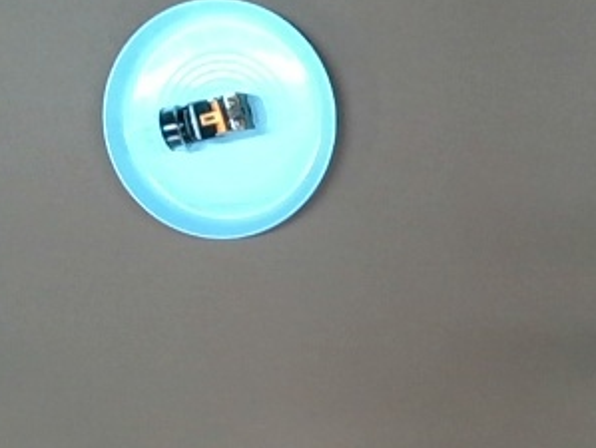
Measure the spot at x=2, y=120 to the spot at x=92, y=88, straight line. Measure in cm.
Roughly 8.2 cm.
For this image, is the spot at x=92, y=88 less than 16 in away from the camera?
nope
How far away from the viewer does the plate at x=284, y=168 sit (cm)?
I'd estimate 62.6 cm.
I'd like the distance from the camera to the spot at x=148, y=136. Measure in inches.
The camera is 25.1 in from the spot at x=148, y=136.
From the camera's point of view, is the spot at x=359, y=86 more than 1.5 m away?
nope
